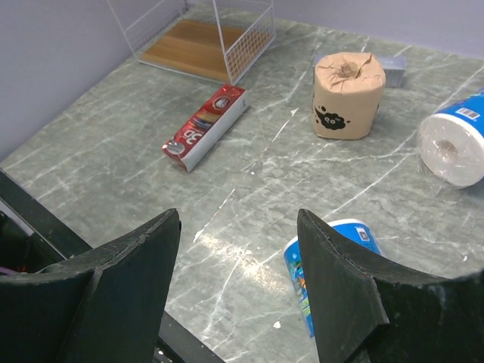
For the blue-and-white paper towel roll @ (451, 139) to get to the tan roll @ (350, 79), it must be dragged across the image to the left.
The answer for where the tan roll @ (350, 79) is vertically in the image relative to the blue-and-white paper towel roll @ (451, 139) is up.
